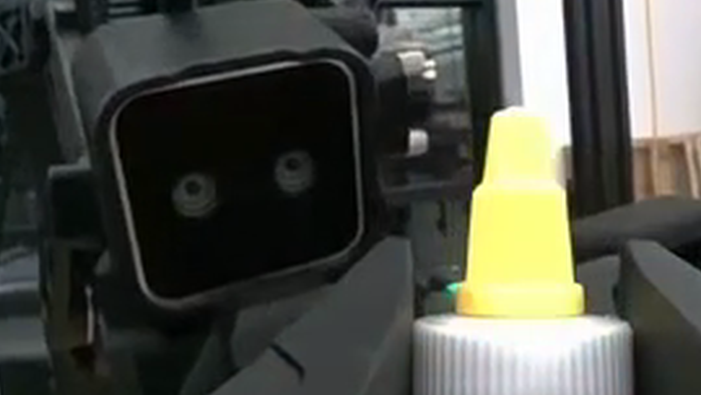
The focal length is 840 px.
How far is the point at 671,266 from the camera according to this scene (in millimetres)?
94

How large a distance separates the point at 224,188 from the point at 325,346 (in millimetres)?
84

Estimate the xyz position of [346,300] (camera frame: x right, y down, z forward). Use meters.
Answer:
(0.000, 0.010, 0.088)

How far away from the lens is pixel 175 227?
157 mm

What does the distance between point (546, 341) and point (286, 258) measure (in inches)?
3.26

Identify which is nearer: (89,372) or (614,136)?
(89,372)

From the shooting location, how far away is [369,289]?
0.295ft

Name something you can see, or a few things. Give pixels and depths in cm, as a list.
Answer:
- white cap [523,391]: 8.8 cm

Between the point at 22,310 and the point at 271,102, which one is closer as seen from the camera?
the point at 271,102

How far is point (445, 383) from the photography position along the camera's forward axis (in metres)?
0.09

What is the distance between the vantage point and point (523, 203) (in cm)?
10.0

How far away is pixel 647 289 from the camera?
0.293 ft

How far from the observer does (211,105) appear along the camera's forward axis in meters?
0.15

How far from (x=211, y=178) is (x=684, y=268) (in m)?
0.09

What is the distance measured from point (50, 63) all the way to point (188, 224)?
0.30 m

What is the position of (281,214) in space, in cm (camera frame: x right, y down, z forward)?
(-1.2, 0.3, 16.1)

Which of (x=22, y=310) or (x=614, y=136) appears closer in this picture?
(x=614, y=136)

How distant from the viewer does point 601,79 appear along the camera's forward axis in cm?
60.7
